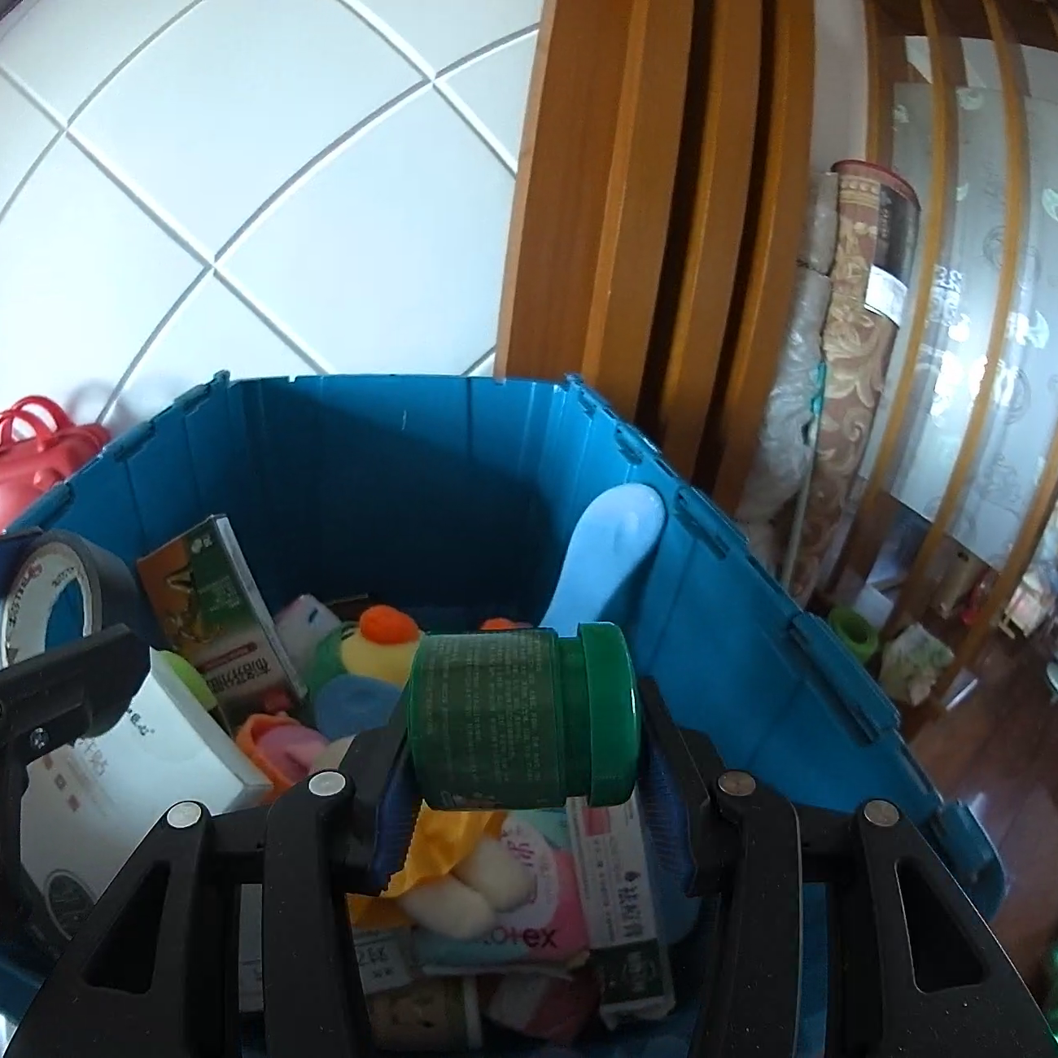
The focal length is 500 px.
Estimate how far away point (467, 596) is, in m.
0.60
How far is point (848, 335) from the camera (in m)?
0.76
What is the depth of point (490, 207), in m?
0.60
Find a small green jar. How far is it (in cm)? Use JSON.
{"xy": [526, 718], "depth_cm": 9.4}
